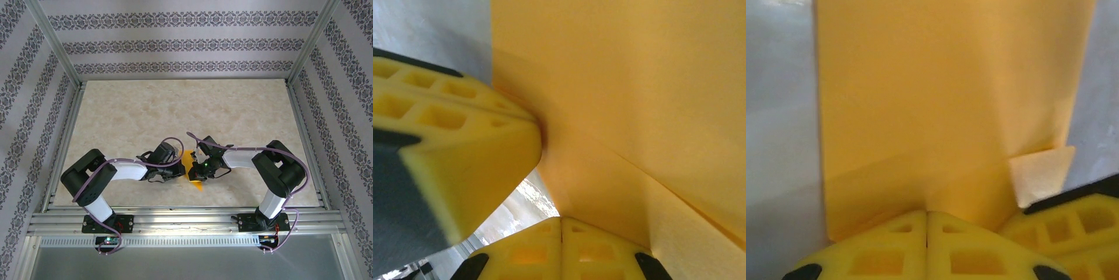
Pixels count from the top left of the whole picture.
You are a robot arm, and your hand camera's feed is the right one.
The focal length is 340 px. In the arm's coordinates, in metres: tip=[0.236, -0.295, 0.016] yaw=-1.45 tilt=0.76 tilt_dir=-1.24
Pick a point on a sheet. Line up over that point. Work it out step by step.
Sheet: pixel (947, 48)
Going straight down, the gripper lands at: (921, 224)
Gap right in the image ≈ 0.008 m
Gap up in the image ≈ 0.048 m
Image right, in the arm's axes = (cos(yaw), sin(yaw)) = (cos(-1.45), sin(-1.45)) = (0.121, -0.993)
Image up, in the arm's axes = (-sin(yaw), cos(yaw)) = (0.993, 0.121)
Move = gap right × image right + gap up × image up = 0.008 × (0.121, -0.993) + 0.048 × (0.993, 0.121) = (0.049, -0.002) m
New position = tip + move = (0.236, -0.295) + (0.049, -0.002) = (0.285, -0.297) m
Distance to move = √(0.049² + (-0.002)²) = 0.049 m
Lined up to begin with (within 0.02 m)? 0.049 ≥ 0.02, so no
